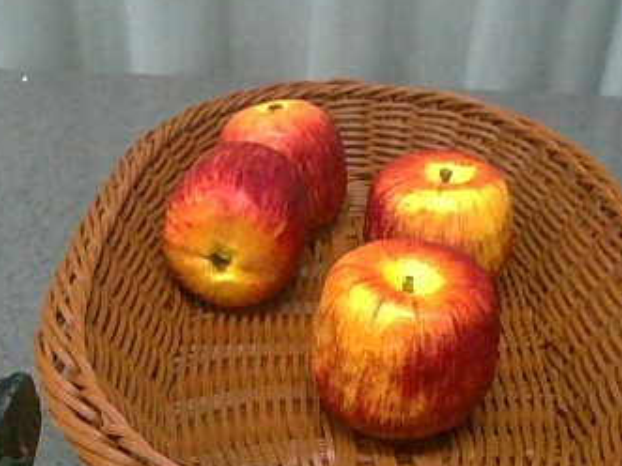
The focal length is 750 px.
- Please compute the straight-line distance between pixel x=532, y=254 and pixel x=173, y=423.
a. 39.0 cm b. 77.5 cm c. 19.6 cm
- c
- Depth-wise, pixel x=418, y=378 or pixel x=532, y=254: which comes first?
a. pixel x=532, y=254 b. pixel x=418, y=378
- b
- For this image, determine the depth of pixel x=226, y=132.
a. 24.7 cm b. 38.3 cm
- b
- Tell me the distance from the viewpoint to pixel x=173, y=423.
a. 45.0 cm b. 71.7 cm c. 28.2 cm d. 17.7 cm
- c
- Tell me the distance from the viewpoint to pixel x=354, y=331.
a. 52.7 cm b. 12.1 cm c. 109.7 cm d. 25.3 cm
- d
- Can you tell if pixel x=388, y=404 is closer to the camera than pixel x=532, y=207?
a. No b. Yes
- b
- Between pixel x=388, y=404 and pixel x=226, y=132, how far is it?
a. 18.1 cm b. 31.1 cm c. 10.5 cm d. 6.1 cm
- a
